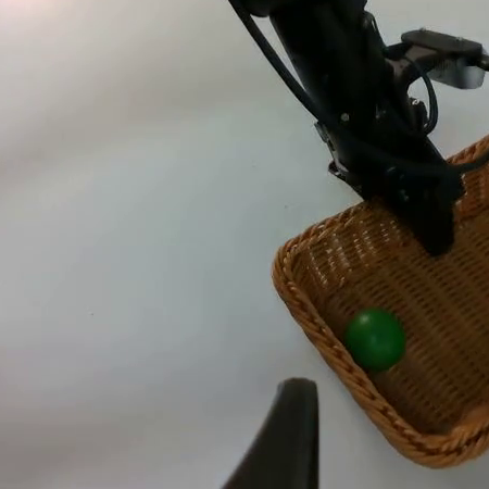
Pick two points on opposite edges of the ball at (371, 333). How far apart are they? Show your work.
Real span ≈ 4.4 cm
Opposite edges: (358, 313), (393, 365)
Span in the image = √((393 - 358)² + (365 - 313)²) = 63 px
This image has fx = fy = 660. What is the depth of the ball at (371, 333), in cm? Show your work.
Depth = focal length · real span / span in the image = 660 · 4.4 / 63 = 46.1 cm
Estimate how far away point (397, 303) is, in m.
0.519
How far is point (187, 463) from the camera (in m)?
0.457
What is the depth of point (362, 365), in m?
0.470
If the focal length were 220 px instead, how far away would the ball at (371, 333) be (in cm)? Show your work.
Depth = focal length · real span / span in the image = 220 · 4.4 / 63 = 15.4 cm
